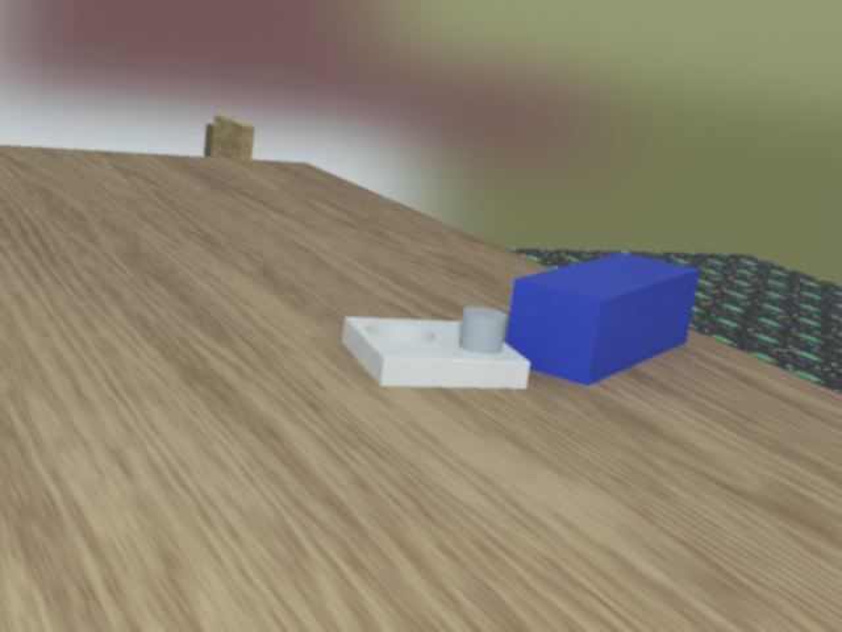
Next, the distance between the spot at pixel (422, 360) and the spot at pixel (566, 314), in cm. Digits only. 10
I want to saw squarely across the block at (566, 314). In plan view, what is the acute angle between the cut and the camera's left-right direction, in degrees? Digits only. 31
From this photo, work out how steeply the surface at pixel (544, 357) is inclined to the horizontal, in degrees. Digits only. 90
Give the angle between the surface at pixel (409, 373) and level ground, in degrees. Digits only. 90
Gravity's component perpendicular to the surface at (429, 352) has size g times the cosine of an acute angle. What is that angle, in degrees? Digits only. 0
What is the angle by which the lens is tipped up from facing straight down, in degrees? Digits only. 76
